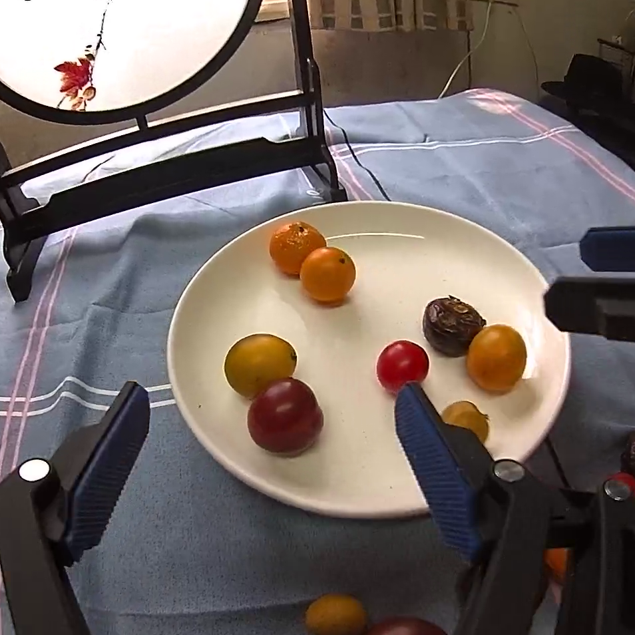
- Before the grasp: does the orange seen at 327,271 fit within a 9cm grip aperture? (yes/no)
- Yes
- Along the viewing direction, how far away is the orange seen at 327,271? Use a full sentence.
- Looking through the camera, the orange seen at 327,271 is about 27.6cm away.
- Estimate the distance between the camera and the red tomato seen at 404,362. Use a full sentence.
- The camera's distance to the red tomato seen at 404,362 comes out to 21.4cm.
